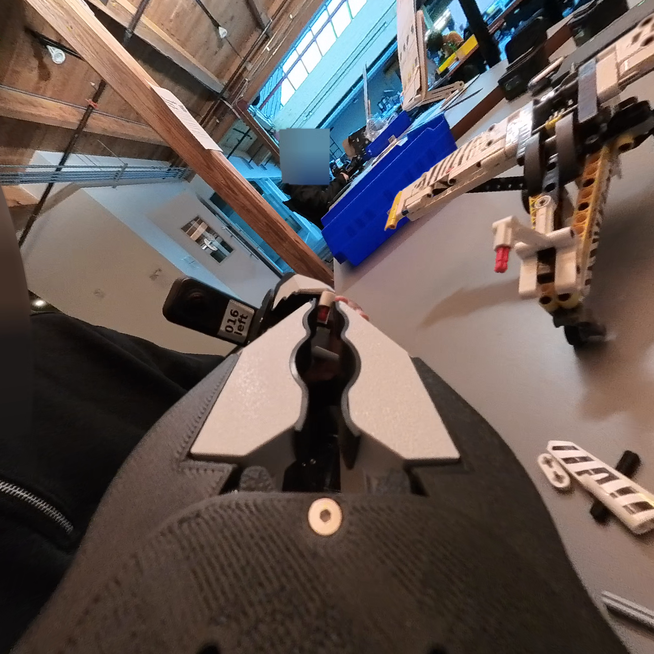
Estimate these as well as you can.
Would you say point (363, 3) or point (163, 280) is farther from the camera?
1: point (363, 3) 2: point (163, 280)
1: point (363, 3)

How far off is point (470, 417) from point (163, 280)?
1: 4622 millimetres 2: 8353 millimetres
1: 4622 millimetres

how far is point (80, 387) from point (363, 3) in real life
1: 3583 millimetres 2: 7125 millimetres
2: 7125 millimetres

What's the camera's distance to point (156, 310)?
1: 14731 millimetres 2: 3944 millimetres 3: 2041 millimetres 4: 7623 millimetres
2: 3944 millimetres

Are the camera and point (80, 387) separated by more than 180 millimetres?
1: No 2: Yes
2: Yes

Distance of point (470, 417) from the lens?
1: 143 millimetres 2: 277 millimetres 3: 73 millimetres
3: 73 millimetres

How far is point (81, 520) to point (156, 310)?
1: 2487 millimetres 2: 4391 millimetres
2: 4391 millimetres

